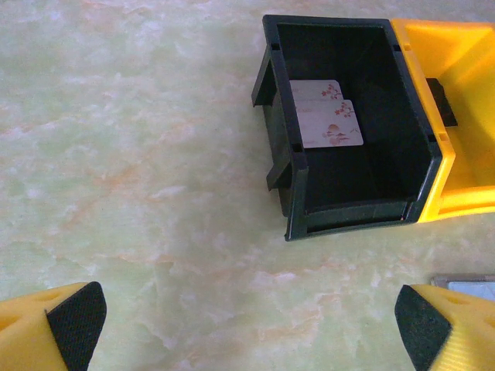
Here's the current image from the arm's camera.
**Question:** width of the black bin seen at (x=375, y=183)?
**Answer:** 0.129 metres.

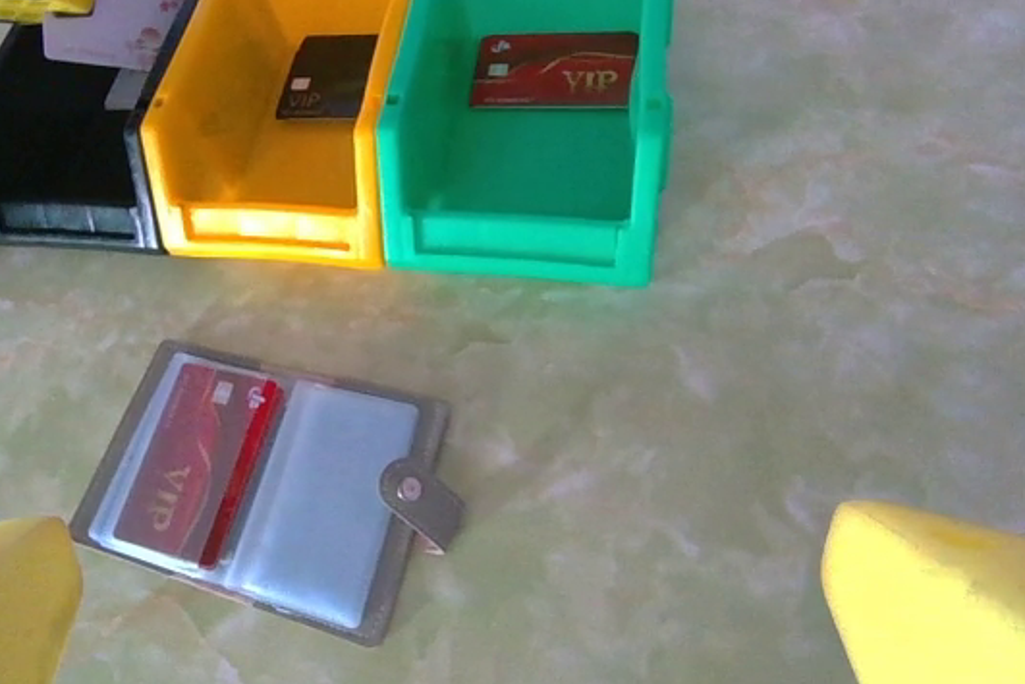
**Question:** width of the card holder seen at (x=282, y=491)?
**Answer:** 0.103 metres.

